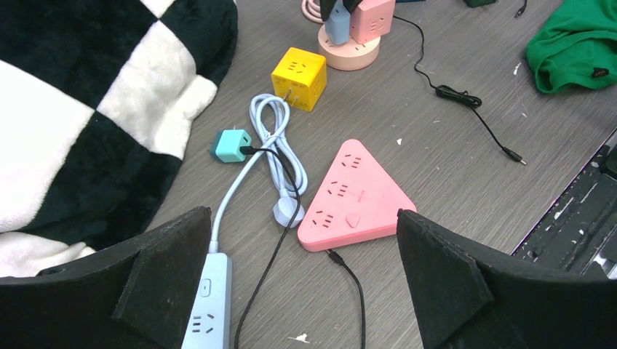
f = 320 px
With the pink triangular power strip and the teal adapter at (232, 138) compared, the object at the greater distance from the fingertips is the teal adapter.
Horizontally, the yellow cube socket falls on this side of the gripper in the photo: left
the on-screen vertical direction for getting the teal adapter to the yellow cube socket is up
